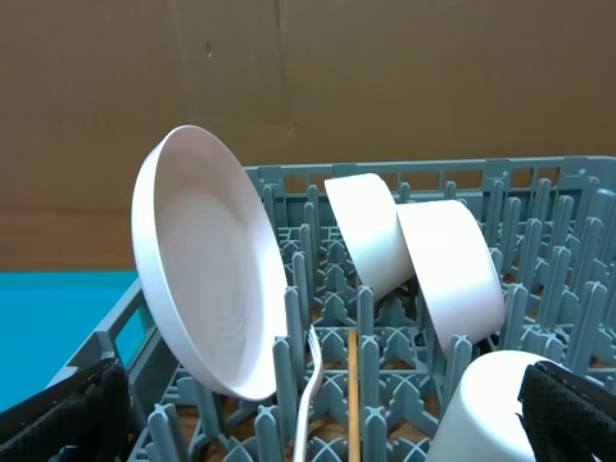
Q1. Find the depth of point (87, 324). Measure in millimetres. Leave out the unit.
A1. 427

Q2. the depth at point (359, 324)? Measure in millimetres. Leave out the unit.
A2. 300

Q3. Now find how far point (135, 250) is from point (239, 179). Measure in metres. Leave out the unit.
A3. 0.153

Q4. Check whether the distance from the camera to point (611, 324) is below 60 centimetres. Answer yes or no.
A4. Yes.

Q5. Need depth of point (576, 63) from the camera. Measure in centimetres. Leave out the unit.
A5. 49.3

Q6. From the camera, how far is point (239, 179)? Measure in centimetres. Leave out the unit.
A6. 34.4

